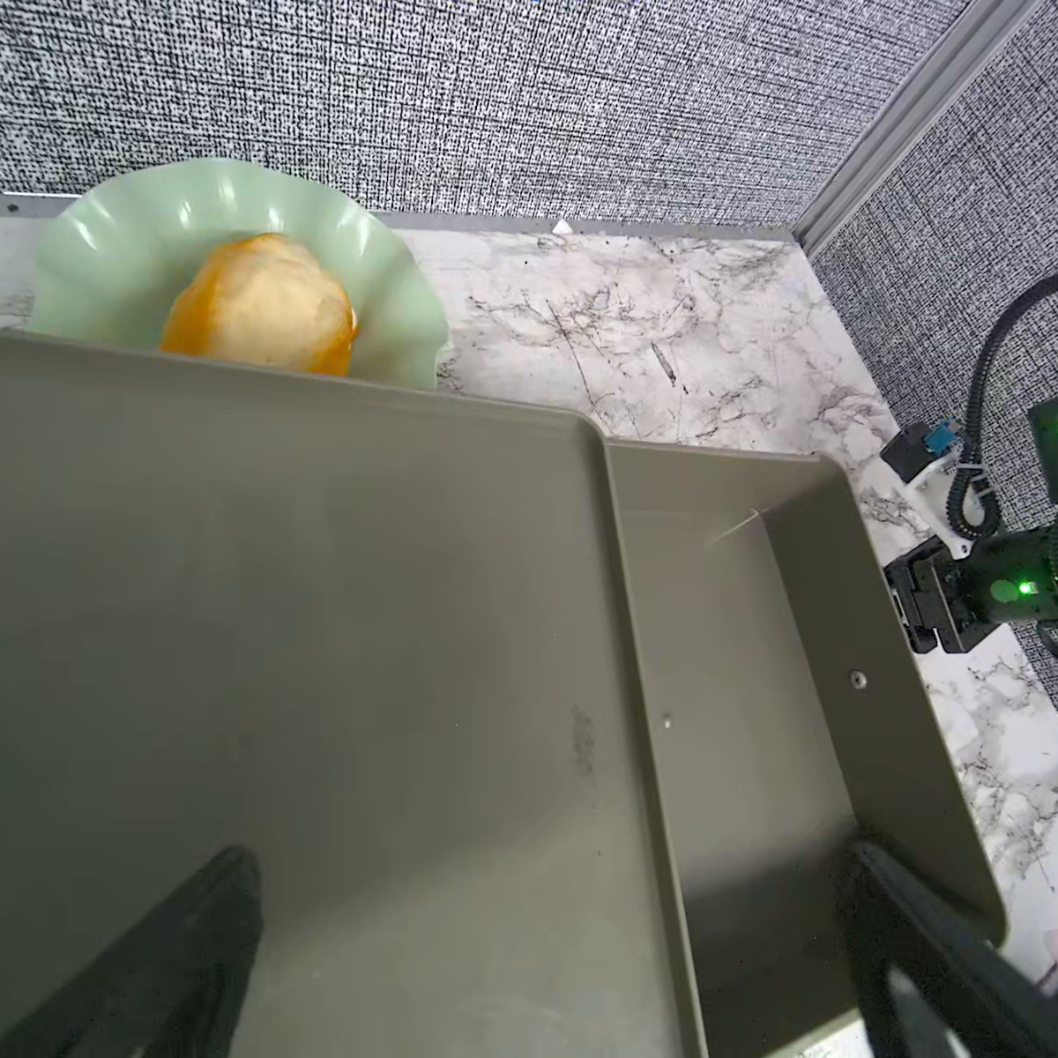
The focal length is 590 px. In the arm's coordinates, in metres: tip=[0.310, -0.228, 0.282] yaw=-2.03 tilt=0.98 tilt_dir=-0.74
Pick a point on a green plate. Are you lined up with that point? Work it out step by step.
Green plate: at (123, 248)
Where the gripper would land if lowered vertically: (436, 861)
Offset right in the image ≈ -0.175 m
Offset up in the image ≈ 0.303 m
Image right, in the arm's axes = (cos(yaw), sin(yaw)) = (cos(-2.03), sin(-2.03)) = (-0.443, -0.896)
Image up, in the arm's axes = (-sin(yaw), cos(yaw)) = (0.896, -0.443)
Move = offset right × image right + offset up × image up = -0.175 × (-0.443, -0.896) + 0.303 × (0.896, -0.443) = (0.349, 0.023) m
New position = tip + move = (0.310, -0.228) + (0.349, 0.023) = (0.659, -0.205) m
Distance to move = √(0.349² + 0.023²) = 0.350 m
Lined up (within 0.02 m)? 0.350 ≥ 0.02, so no
